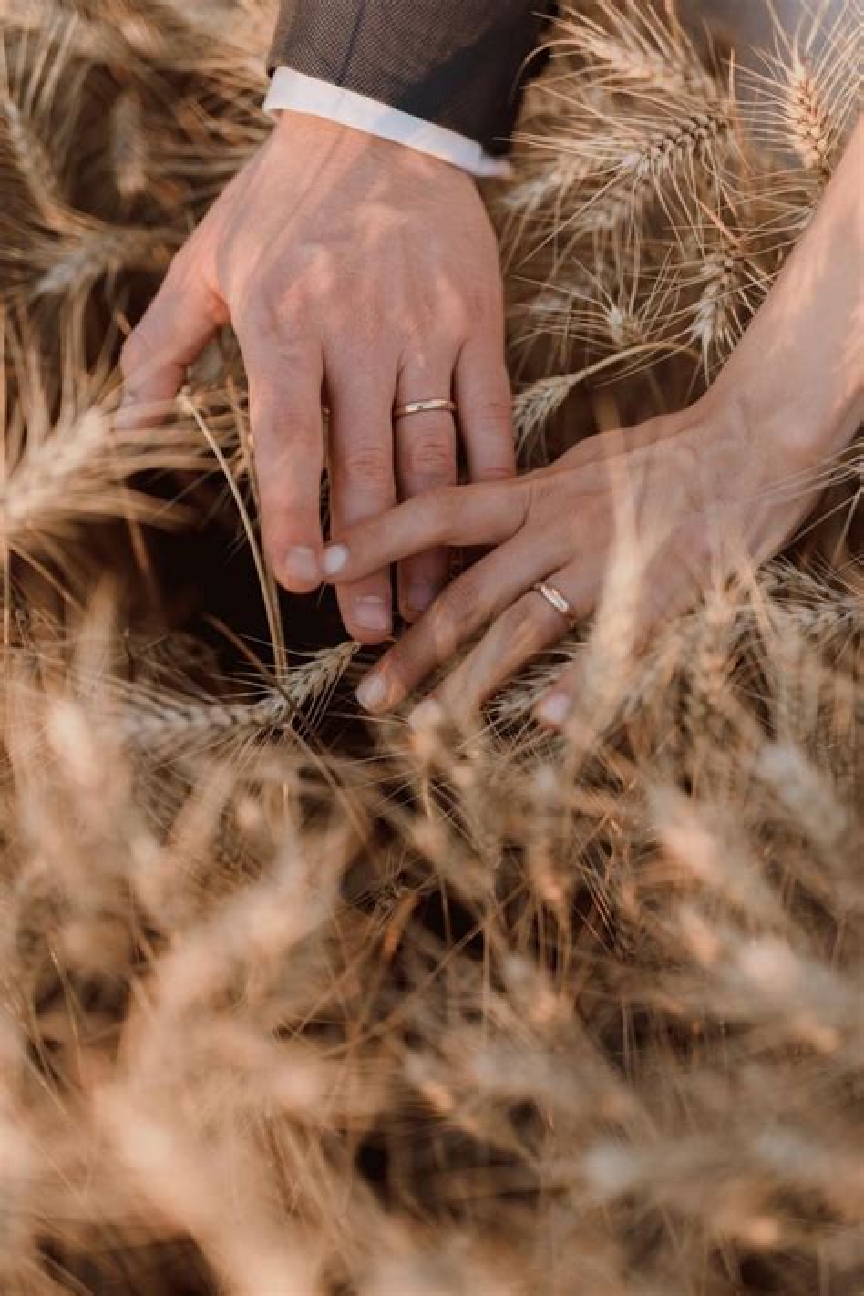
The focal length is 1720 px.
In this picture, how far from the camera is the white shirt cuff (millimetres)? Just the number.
596
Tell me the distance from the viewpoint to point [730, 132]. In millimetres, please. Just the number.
586
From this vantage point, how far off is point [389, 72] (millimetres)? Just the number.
590
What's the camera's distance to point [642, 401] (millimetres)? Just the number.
639
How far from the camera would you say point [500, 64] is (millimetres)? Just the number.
607
